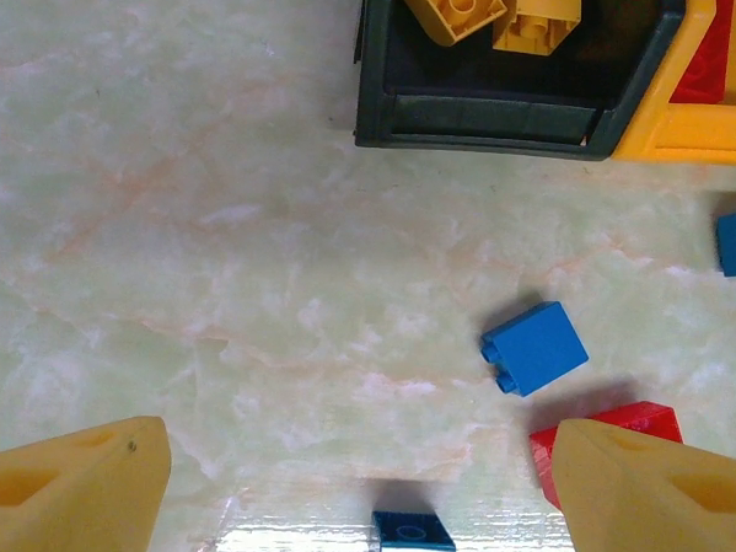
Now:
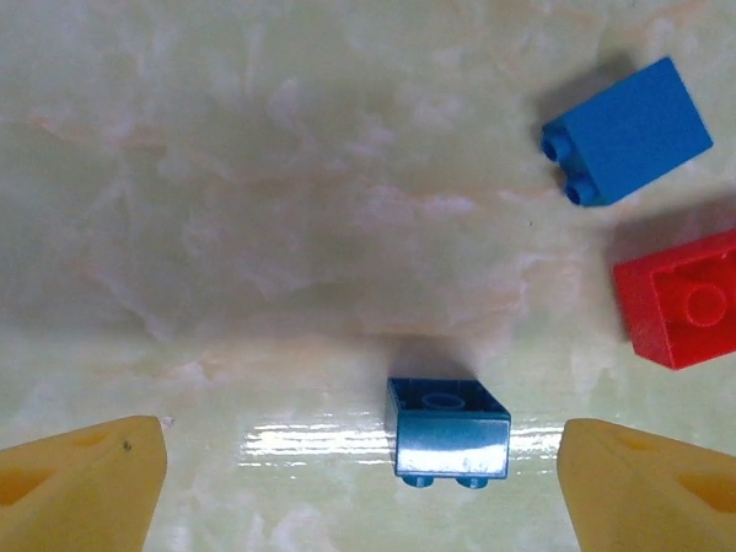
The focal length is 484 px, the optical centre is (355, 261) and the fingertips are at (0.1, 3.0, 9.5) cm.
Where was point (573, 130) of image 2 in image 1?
[499, 346]
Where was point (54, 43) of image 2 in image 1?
[157, 268]
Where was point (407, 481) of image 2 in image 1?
out of view
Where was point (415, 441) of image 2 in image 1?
out of view
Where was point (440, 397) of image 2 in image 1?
[409, 529]
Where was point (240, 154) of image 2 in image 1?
[277, 347]
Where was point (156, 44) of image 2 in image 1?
[226, 272]
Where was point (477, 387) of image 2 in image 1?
[435, 521]
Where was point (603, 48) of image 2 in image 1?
[521, 286]
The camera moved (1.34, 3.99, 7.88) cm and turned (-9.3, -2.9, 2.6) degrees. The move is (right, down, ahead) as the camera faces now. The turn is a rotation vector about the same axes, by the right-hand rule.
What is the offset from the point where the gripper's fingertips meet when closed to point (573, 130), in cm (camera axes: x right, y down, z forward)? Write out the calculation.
Match in image 1: (499, 346)
Lens distortion: small
Without the rotation = (499, 346) rotated by (9.3, 2.9, -2.6) degrees = (526, 260)
Disparity in y = 260 - 130 = 130 px
Pixels from centre = 260 - 261 = -1 px
Depth = (focal length × move down - pixels from centre × move ahead) / disparity = (484 × 3.99 - (-1) × 7.88) / 130 = (1931.16 - (-7.88)) / 130 = 1939.04 / 130 = 14.9 cm
Right of the camera = (x - centre x) × depth / focal length = (573 - 355) × 14.9 / 484 = 6.7 cm
Down from the camera = (y - centre y) × depth / focal length = (130 - 261) × 14.9 / 484 = -4.0 cm
From the fingertips = (right, down, depth) - fingertips = (6.7, -4.0, 14.9) - (0.1, 3.0, 9.5) = (6.6, -7.0, 5.4) cm
Is that point where the fingertips would close? no
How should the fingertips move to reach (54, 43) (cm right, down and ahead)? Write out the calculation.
Match in image 1: (157, 268)
Lens distortion: small
Without the rotation = (157, 268) rotated by (9.3, 2.9, -2.6) degrees = (182, 198)
Disparity in y = 198 - 43 = 155 px
Pixels from centre = 198 - 261 = -63 px
Depth = (focal length × move down - pixels from centre × move ahead) / disparity = (484 × 3.99 - (-63) × 7.88) / 155 = (1931.16 - (-496.44)) / 155 = 2427.6 / 155 = 15.7 cm
Right of the camera ≈ -9.9 cm
Down from the camera ≈ -7.2 cm
From the fingertips = (right, down, depth) - fingertips = (-9.9, -7.2, 15.7) - (0.1, 3.0, 9.5) = (-10.0, -10.2, 6.2) cm
Is that point where the fingertips would close? no
